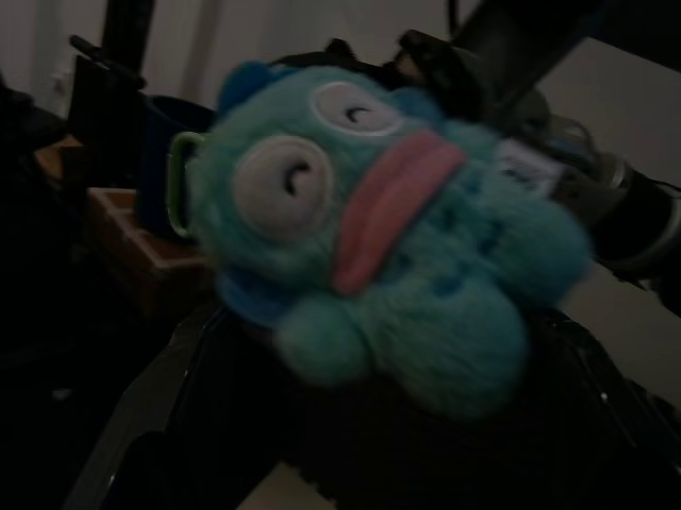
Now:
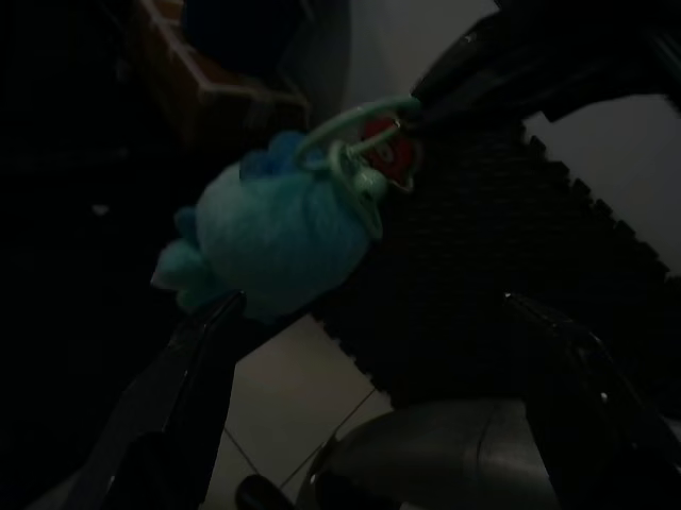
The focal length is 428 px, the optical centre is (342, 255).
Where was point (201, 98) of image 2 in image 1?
[156, 274]
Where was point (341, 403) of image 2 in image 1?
out of view
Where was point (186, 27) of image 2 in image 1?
[139, 213]
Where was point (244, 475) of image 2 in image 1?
out of view
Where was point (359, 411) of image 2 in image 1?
out of view
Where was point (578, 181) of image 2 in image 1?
hidden
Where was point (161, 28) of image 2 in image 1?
[115, 220]
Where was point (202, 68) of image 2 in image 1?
[155, 248]
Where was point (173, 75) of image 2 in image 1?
[129, 258]
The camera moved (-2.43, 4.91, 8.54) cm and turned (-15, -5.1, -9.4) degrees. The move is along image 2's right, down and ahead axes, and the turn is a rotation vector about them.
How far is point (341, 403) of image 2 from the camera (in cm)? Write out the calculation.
In image 1: out of view, so can't triangulate
Depth ≈ 89.0 cm
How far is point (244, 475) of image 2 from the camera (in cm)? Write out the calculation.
In image 1: out of view, so can't triangulate
Depth ≈ 73.5 cm
